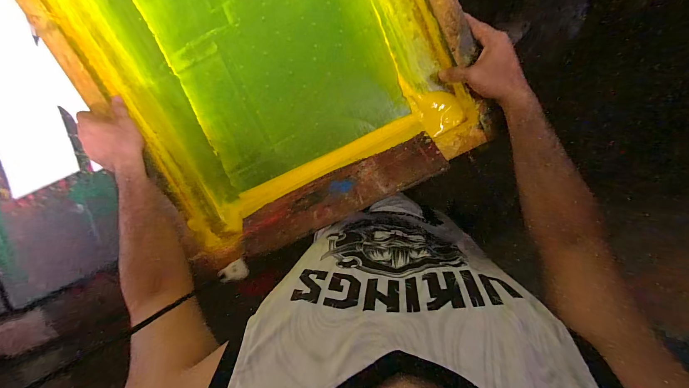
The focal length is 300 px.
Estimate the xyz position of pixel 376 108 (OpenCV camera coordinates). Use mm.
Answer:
(58, -156, 551)

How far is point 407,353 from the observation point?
22.8 centimetres

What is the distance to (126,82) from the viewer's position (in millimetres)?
572

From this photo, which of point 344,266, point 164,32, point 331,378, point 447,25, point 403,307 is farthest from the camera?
point 164,32

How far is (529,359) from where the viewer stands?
0.221m

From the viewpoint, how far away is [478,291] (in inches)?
11.48

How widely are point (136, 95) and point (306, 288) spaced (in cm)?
52.0

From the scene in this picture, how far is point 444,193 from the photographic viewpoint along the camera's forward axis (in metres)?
0.588

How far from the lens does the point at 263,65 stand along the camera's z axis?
21.48 inches

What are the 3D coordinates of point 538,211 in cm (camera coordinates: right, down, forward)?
(28.0, 2.5, 43.7)

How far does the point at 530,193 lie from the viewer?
0.446 meters

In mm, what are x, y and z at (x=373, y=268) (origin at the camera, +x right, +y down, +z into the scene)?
(35, 88, 359)

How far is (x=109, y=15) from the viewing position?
1.791 ft

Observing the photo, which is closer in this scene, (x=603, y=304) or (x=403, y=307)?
(x=403, y=307)

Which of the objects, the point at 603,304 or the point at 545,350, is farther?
the point at 603,304

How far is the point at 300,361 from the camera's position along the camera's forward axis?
0.790 ft

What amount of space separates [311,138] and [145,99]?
12.73 inches

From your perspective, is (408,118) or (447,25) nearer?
(447,25)

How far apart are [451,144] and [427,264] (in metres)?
0.249

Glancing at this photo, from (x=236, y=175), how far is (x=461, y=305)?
0.481m

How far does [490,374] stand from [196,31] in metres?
0.644

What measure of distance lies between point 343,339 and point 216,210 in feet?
1.501

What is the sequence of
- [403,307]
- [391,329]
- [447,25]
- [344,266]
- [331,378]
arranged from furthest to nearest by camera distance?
1. [447,25]
2. [344,266]
3. [403,307]
4. [391,329]
5. [331,378]
